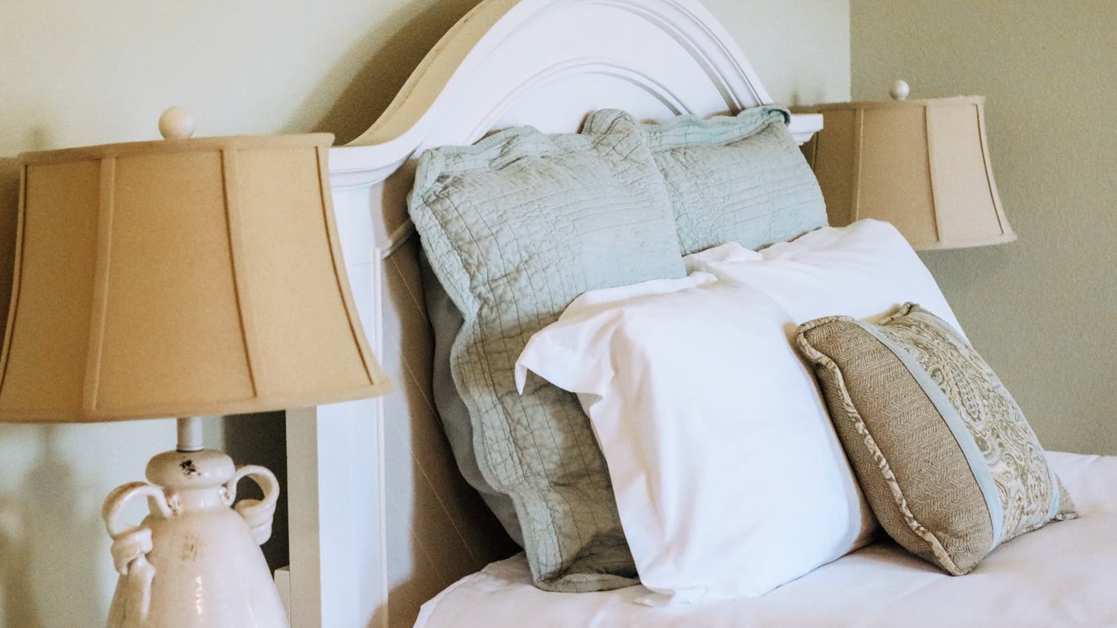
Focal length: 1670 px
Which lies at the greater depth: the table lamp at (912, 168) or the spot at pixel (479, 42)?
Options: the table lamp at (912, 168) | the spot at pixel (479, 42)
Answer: the table lamp at (912, 168)
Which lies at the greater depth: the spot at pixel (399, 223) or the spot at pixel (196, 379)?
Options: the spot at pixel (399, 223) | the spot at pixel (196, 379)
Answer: the spot at pixel (399, 223)
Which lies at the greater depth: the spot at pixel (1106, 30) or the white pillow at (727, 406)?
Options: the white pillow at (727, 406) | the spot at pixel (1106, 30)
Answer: the spot at pixel (1106, 30)
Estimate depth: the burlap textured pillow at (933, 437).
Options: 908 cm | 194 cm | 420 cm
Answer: 194 cm
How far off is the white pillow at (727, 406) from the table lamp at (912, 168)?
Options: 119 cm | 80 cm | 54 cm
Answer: 119 cm
